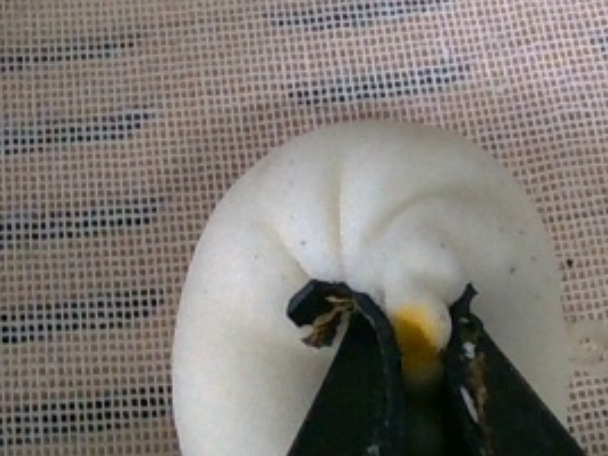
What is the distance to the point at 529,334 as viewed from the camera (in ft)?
0.333

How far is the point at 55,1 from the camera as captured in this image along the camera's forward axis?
135 millimetres

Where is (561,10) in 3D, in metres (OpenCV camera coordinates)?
(0.041, -0.034, 0.139)

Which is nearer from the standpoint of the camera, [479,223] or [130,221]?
[479,223]

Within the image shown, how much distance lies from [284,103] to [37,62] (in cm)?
3.7

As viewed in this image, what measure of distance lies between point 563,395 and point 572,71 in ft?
0.179

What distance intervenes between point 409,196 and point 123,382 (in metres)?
0.053

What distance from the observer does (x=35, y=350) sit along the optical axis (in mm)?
127

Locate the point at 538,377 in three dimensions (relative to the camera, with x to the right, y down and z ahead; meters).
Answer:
(0.026, 0.017, 0.103)

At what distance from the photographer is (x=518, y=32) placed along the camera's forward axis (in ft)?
0.455

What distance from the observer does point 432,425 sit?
0.082 m

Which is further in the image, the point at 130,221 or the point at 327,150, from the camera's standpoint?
the point at 130,221

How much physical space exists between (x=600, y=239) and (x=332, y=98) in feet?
0.146

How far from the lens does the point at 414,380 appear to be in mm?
83

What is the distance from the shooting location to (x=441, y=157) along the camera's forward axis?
0.328 feet

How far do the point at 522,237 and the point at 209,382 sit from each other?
39mm

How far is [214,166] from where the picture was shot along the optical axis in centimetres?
13.3

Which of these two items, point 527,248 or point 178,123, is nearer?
point 527,248

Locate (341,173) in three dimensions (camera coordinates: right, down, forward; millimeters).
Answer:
(4, -6, 98)

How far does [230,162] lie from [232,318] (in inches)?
1.56

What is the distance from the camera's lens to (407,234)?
9.2 cm
